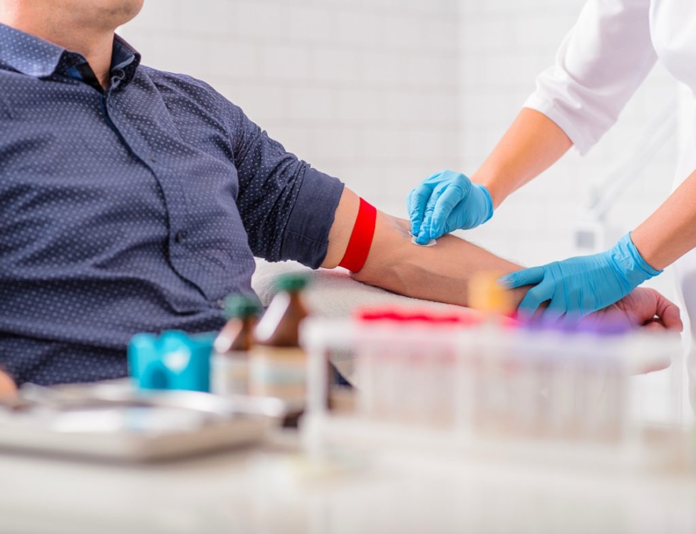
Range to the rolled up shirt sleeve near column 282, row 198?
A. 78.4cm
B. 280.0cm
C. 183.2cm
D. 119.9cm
C
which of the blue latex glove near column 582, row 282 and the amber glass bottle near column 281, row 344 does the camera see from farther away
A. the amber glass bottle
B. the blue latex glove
B
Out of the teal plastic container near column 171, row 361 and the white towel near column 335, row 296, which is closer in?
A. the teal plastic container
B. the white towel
A
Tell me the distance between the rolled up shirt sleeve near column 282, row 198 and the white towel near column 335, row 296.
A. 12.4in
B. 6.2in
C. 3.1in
B
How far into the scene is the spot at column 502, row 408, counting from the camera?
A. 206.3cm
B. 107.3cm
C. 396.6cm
B
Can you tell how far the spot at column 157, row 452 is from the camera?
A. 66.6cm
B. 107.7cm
B
